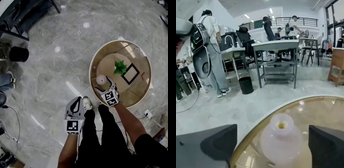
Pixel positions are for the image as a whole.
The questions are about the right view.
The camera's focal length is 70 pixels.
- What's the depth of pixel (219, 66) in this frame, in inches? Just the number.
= 45.8
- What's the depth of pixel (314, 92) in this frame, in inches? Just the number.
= 35.8
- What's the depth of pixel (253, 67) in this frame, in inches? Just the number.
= 71.8
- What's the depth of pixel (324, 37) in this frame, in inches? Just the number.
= 140.5
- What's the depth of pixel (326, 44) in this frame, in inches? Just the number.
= 136.6
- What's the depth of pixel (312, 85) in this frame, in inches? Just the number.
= 43.8
